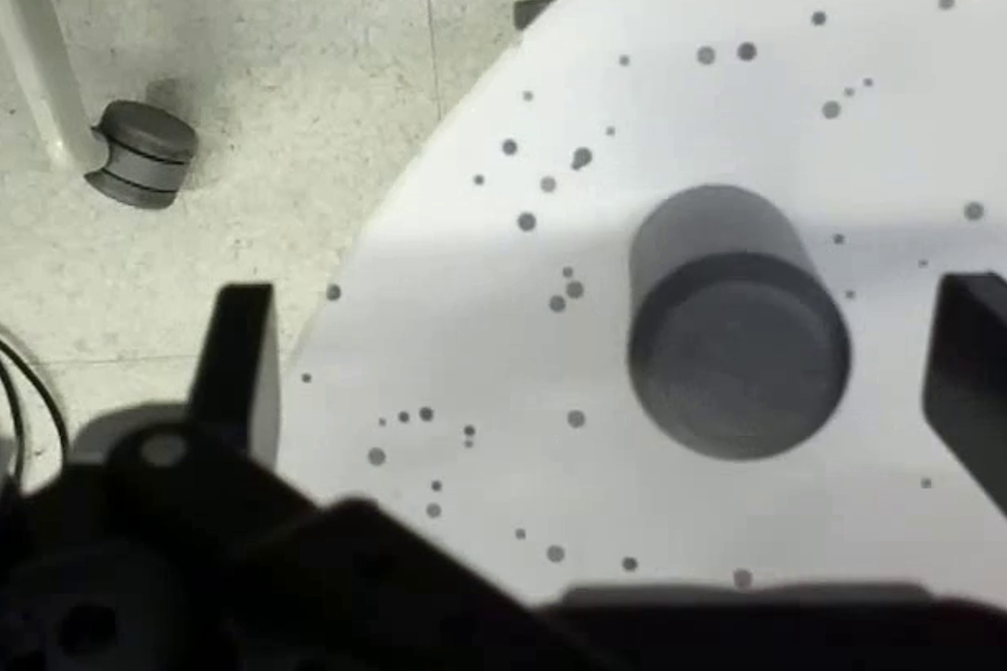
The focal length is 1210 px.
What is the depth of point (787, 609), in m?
0.096
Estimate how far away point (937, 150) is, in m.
0.186
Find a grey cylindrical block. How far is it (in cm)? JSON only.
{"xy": [737, 323], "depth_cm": 13.5}
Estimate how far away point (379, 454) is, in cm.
21.6
